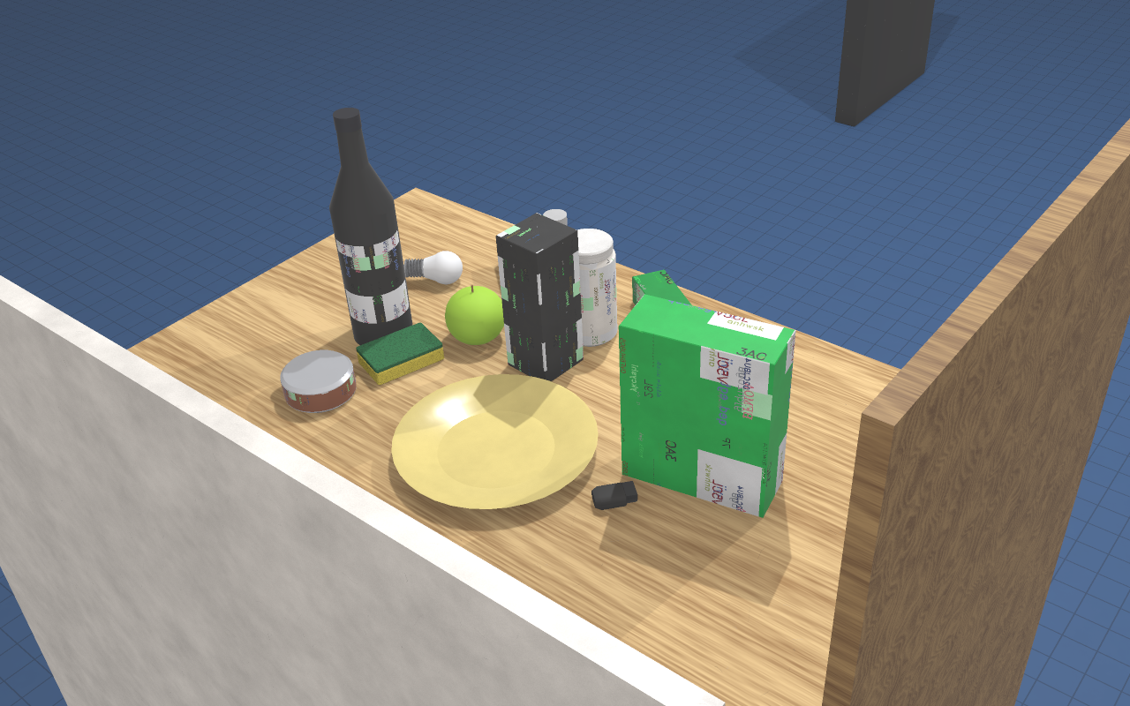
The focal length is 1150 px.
- Need depth of the plate at <494, 441> from the camera. [m] Digits only.
= 1.28
- Could you estimate how far the bulb at <435, 267> is from the camera? [m] Digits only.
= 1.53
- What's the range from the camera to the surface at <156, 639>? [m] Digits only.
= 1.15
